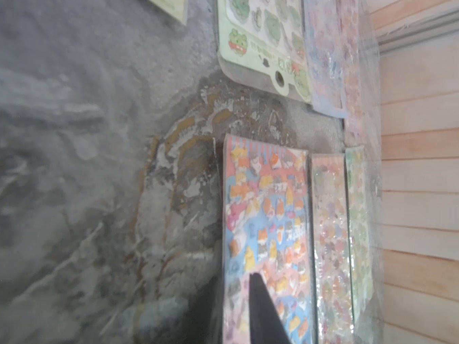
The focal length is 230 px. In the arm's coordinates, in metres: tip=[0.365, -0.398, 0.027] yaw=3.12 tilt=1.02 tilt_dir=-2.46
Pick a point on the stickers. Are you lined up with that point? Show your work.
Stickers: at (265, 229)
Going straight down, the gripper lands at: (227, 281)
Offset right in the image ≈ 0.034 m
Offset up in the image ≈ 0.015 m
Image right, in the arm's axes = (cos(yaw), sin(yaw)) = (cos(3.12), sin(3.12)) = (-1.000, 0.022)
Image up, in the arm's axes = (-sin(yaw), cos(yaw)) = (-0.022, -1.000)
Move = offset right * image right + offset up * image up = 0.034 * (-1.000, 0.022) + 0.015 * (-0.022, -1.000) = (-0.034, -0.014) m
New position = tip + move = (0.365, -0.398) + (-0.034, -0.014) = (0.331, -0.412) m
Length of the move = sqrt((-0.034)^2 + (-0.014)^2) = 0.037 m
Lined up (within 0.02 m)? 0.037 >= 0.02, so no
